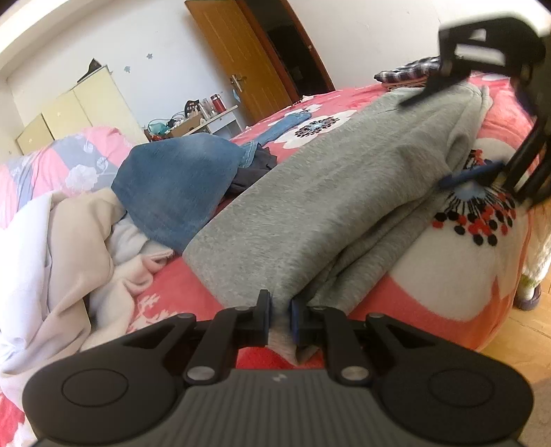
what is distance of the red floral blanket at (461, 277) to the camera Approximately 12.9 cm.
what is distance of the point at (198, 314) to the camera Approximately 22.4 cm.
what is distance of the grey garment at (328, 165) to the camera Approximately 29.4 cm.
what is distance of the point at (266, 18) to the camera Approximately 261.7 cm.
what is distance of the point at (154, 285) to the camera Approximately 32.6 cm.
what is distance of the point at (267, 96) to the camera Approximately 276.3 cm.
